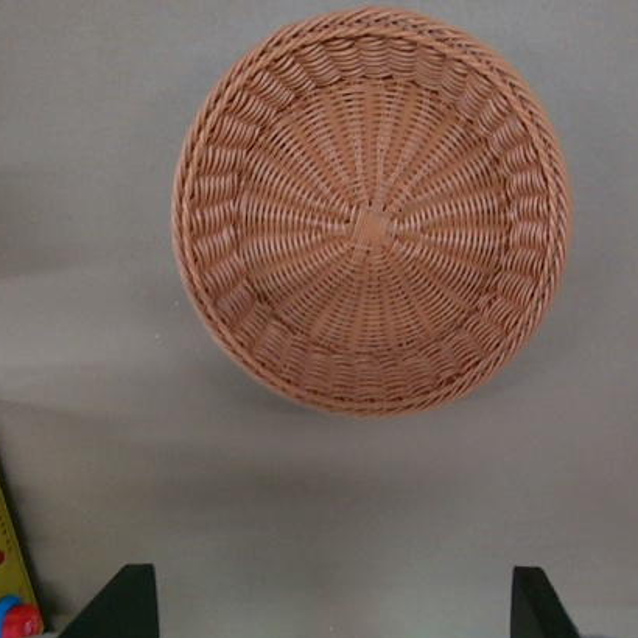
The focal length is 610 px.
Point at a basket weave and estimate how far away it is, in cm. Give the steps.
Pixel: (371, 209)
Opposite edges: (173, 211), (568, 211)
Span in the image = 568 - 173 = 395 px
Physical span ~ 28.7 cm
Distance = focal length * physical span / span in the image = 610 * 28.7 / 395 = 44.3 cm
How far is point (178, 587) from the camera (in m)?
0.623
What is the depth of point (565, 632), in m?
0.116
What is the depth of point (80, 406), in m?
0.551
